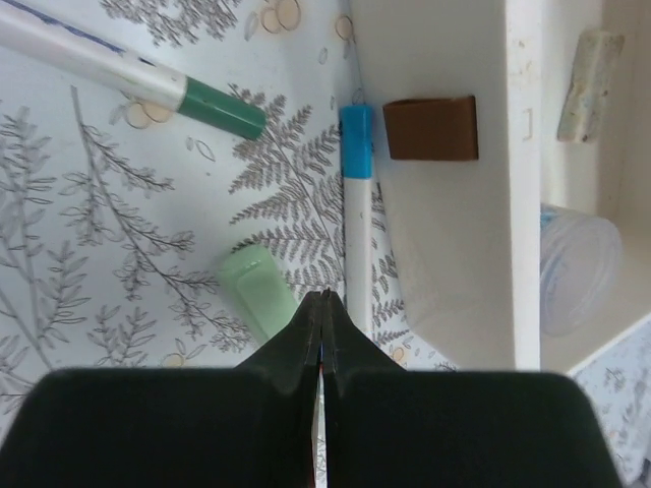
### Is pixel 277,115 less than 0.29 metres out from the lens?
Yes.

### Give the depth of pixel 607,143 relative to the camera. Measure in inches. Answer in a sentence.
Pixel 607,143 has a depth from the camera of 9.7 inches.

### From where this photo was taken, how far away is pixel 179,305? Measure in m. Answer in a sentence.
Pixel 179,305 lies at roughly 0.165 metres from the camera.

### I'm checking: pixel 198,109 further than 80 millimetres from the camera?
Yes.

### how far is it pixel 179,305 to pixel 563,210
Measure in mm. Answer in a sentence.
Measured in 3D, the distance from pixel 179,305 to pixel 563,210 is 177 millimetres.

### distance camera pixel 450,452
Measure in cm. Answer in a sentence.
Pixel 450,452 has a depth from the camera of 3.0 centimetres.

